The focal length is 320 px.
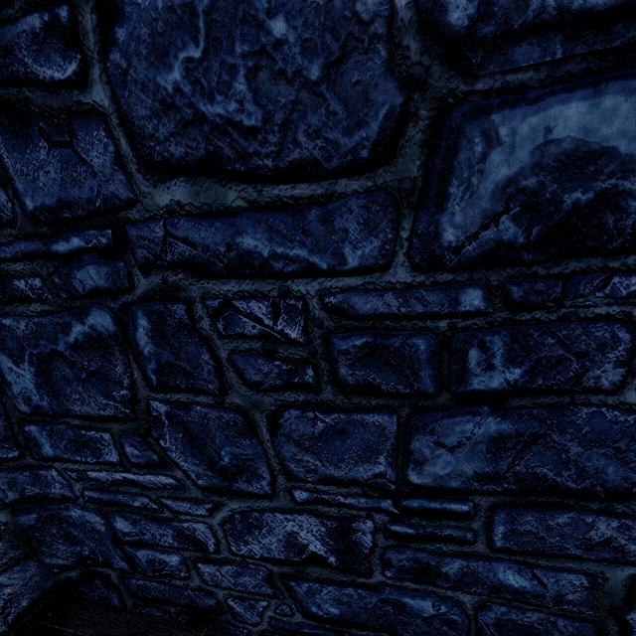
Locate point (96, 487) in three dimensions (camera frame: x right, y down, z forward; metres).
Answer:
(-1.72, 1.32, 2.47)

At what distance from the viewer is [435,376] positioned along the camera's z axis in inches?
60.4

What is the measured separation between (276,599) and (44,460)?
213 cm

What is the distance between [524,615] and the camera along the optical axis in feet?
6.59

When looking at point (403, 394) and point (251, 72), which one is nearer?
point (251, 72)

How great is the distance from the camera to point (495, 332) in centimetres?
140

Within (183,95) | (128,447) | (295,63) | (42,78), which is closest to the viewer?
(295,63)

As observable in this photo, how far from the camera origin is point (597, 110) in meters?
1.06

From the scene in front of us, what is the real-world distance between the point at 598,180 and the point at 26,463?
3991 millimetres

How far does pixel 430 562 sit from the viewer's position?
201 cm

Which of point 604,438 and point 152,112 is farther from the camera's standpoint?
point 604,438

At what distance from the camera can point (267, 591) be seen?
98.8 inches

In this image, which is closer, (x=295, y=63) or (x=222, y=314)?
(x=295, y=63)

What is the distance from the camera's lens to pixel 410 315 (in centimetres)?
145

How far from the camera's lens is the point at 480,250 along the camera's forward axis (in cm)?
129

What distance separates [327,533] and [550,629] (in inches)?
59.2

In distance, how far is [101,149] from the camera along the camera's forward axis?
147cm

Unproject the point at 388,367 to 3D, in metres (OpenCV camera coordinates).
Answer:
(0.35, 0.24, 1.57)

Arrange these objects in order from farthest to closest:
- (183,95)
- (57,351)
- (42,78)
(57,351) > (42,78) > (183,95)

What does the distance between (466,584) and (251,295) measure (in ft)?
7.37

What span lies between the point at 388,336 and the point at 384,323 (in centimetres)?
7

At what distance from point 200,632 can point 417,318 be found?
3175 millimetres

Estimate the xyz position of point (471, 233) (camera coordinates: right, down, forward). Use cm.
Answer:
(62, -34, 127)
